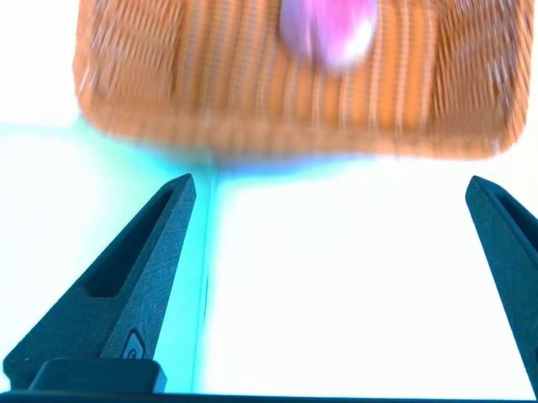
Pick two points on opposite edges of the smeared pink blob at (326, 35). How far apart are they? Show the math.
True size ≈ 8.0 cm
Opposite edges: (281, 35), (373, 35)
Size in the image = 373 - 281 = 92 px
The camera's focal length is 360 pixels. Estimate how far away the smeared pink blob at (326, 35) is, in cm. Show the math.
Depth = focal length × true size / size in the image = 360 × 8.0 / 92 = 31.3 cm
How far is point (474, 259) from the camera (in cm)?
32.0
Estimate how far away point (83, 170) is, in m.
0.319
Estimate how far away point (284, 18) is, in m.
0.315
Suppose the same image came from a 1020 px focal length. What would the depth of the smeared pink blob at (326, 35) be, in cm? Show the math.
Depth = focal length × true size / size in the image = 1020 × 8.0 / 92 = 88.7 cm
